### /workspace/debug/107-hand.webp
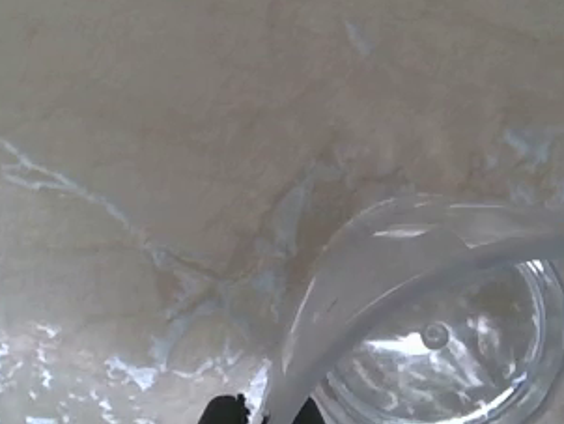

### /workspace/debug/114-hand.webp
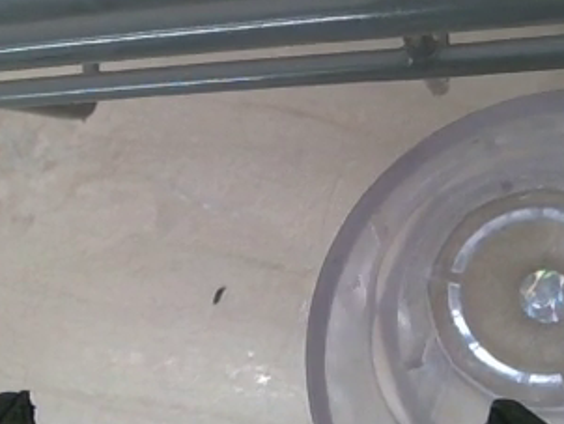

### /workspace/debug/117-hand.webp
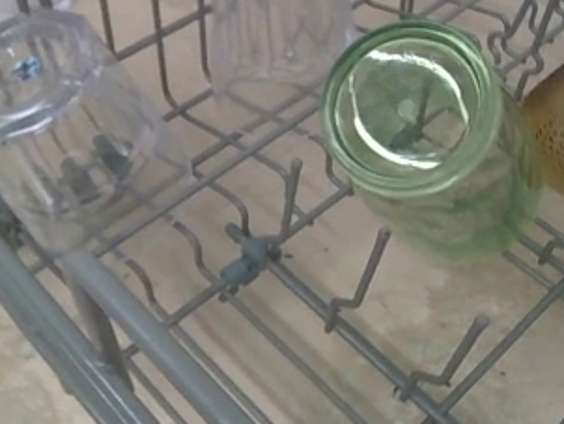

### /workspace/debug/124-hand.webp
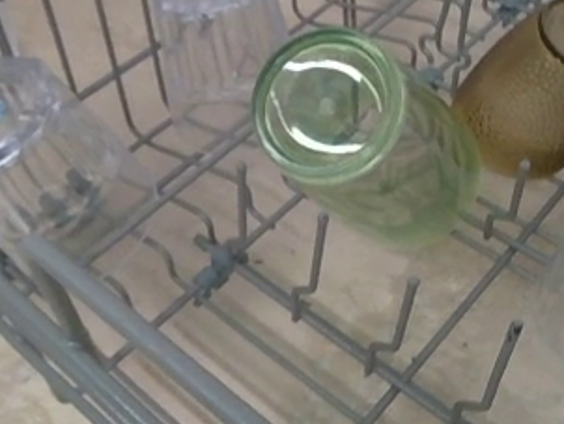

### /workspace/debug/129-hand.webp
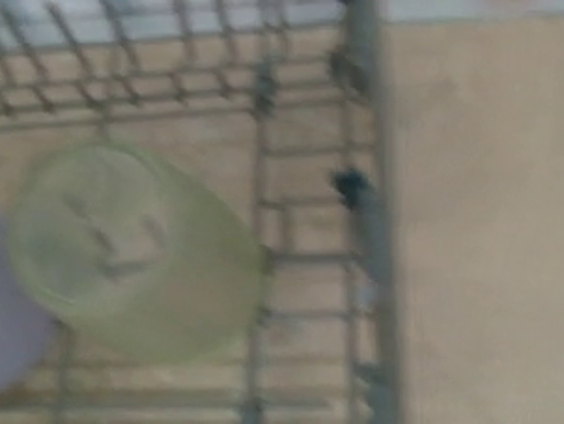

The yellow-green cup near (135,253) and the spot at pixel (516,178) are 23.6 centimeters apart.
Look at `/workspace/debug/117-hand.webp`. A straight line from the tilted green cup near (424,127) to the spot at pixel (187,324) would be 17.5 centimeters long.
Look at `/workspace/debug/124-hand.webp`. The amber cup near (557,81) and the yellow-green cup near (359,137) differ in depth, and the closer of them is the yellow-green cup.
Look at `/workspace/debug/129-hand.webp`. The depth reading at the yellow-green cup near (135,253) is 22.7 centimeters.
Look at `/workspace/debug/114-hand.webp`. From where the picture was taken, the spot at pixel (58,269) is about 23.0 centimeters away.
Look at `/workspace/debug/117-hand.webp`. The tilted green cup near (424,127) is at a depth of 24.8 centimeters.
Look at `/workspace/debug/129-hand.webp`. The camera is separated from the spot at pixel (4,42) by 51.1 centimeters.
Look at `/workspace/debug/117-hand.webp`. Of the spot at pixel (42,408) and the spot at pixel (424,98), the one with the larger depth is the spot at pixel (42,408).
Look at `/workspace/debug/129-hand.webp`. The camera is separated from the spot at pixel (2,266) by 28.3 centimeters.
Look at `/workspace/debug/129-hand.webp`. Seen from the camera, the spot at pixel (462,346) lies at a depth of 35.3 centimeters.
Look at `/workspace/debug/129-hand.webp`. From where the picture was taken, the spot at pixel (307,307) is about 37.2 centimeters away.
